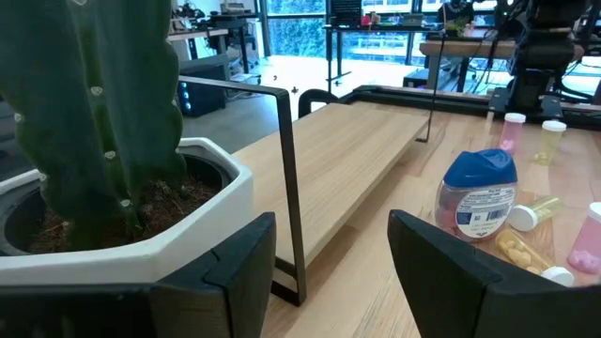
Operator: Check which of point (136, 159) and point (218, 29) is farther from the camera.
Robot: point (218, 29)
Operator: Tell me which of the pot at (131, 234) and point (303, 188) sits nearer to the lens.
Robot: pot at (131, 234)
Operator: Determine whether point (421, 164) is positioned farther from the camera than point (469, 318). True or false?
Robot: true
Operator: Kindly provide the distance between point (421, 164) and the pot at (131, 234). (in centimetres)
Robot: 42.0
Operator: Need depth of point (251, 114) from the camera. (in centimetres)
Robot: 331.8
Operator: Tell me the distance between the camera and point (548, 44). (in centimetres)
Robot: 54.0
